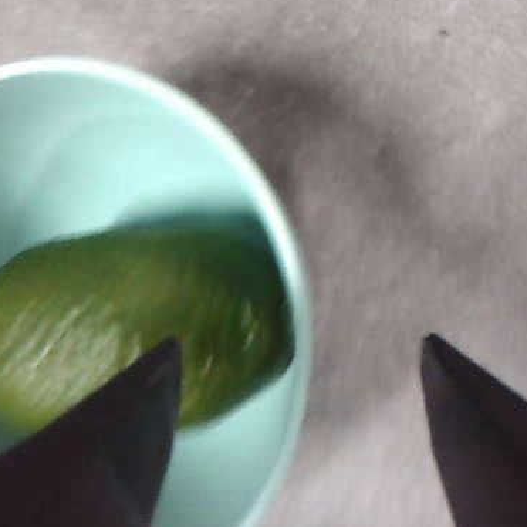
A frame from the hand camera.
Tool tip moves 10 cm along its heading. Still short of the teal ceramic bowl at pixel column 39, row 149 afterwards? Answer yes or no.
no
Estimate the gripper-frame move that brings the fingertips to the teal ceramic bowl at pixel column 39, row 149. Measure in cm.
left: 6.9 cm, up: 2.4 cm, forward: 6.0 cm
